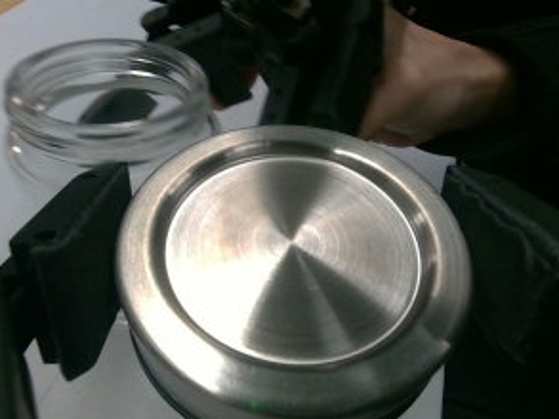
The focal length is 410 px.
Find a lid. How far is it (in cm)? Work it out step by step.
Pixel: (294, 271)
Endpoints: (119, 257), (467, 286)
Size in the image = √((467 − 119)² + (286 − 257)²) = 349 px
True size ≈ 7.0 cm
Distance = focal length × true size / size in the image = 410 × 7.0 / 349 = 8.2 cm
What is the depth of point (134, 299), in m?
0.078
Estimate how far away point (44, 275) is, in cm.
7.1
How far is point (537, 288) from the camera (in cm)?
7.4
